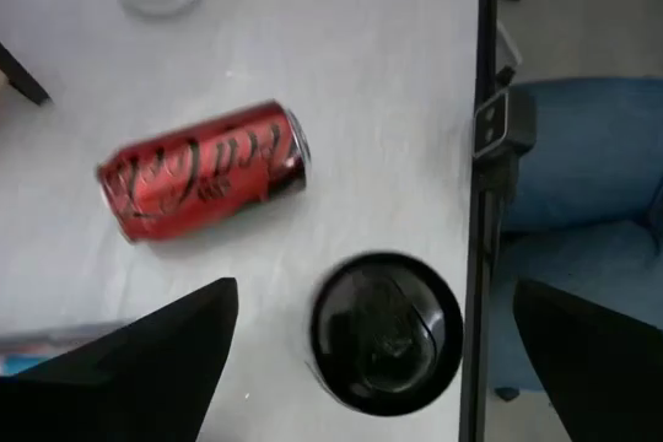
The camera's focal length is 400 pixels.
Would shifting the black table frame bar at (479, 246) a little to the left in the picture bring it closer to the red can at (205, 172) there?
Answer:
Yes.
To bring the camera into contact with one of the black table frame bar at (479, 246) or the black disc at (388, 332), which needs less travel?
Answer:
The black disc.
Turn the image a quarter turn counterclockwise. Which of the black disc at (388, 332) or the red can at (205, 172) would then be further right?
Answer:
The black disc.
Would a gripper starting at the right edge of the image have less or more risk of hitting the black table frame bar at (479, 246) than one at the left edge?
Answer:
More.
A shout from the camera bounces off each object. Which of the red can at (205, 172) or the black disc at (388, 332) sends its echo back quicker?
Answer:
The black disc.
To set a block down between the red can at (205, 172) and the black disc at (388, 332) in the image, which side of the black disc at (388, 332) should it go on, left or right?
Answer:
Left.
